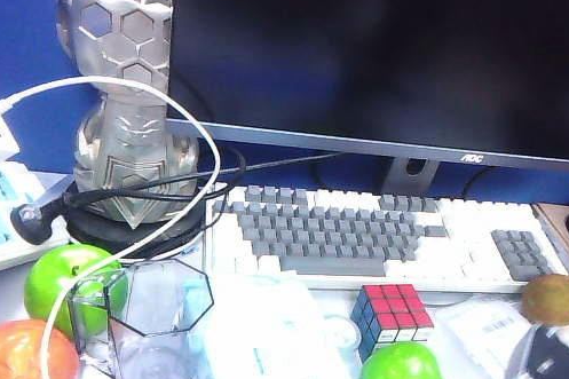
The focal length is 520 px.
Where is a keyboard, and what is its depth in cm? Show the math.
Position in the image: (345, 241)
Endpoints: (207, 231), (556, 255)
Size in the image = √((556 − 207)² + (255 − 231)²) = 350 px
Physical size ≈ 43.4 cm
Depth = focal length × physical size / size in the image = 520 × 43.4 / 350 = 64.5 cm
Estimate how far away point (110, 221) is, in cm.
55.2
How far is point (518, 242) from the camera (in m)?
0.663
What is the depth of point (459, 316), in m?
0.593
